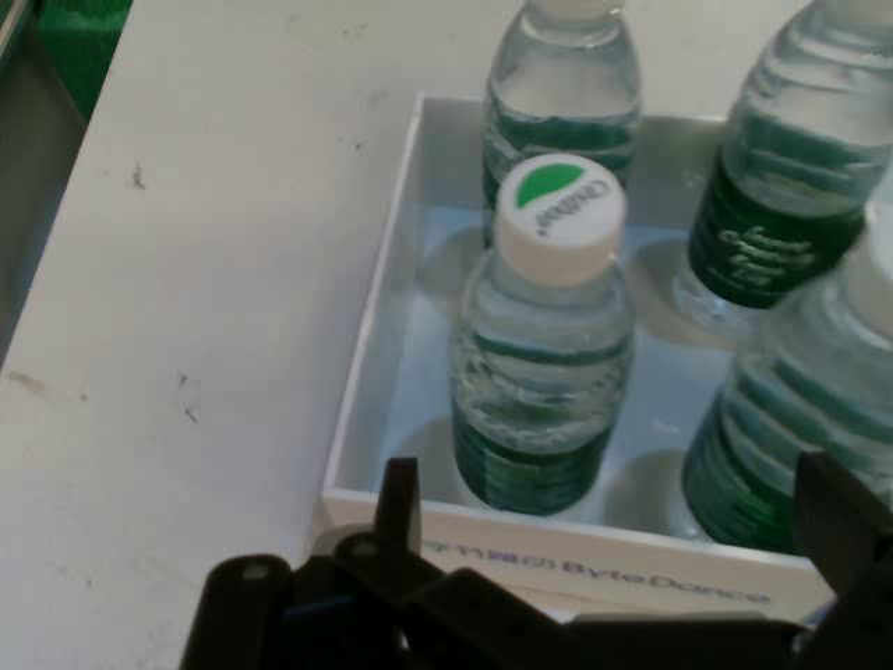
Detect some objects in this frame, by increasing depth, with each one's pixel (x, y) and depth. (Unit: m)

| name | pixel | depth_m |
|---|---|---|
| clear plastic water bottle | [815, 373] | 0.232 |
| clear plastic water bottle | [543, 342] | 0.240 |
| white box | [634, 543] | 0.283 |
| clear plastic water bottle | [564, 76] | 0.293 |
| clear plastic water bottle | [809, 140] | 0.301 |

